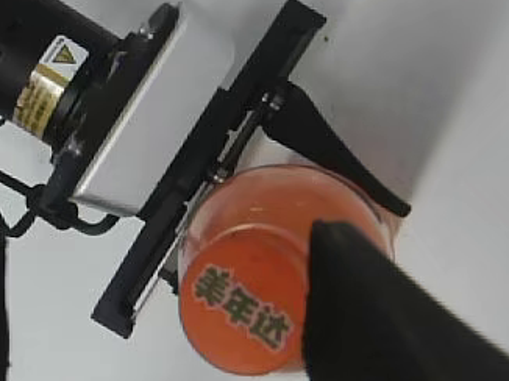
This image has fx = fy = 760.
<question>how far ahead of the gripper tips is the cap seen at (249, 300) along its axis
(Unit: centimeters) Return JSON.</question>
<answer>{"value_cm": 6.1}</answer>
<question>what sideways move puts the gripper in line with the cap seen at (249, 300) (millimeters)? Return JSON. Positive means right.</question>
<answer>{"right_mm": 24}</answer>
